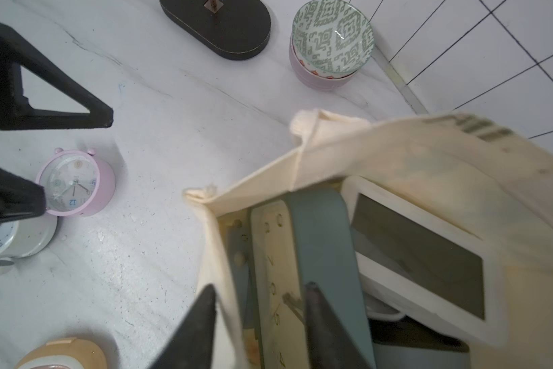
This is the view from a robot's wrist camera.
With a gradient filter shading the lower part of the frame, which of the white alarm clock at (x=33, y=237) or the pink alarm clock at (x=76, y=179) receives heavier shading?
The white alarm clock.

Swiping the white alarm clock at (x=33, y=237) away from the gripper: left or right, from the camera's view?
Left.

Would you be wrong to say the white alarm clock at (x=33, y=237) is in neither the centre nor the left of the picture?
Yes.

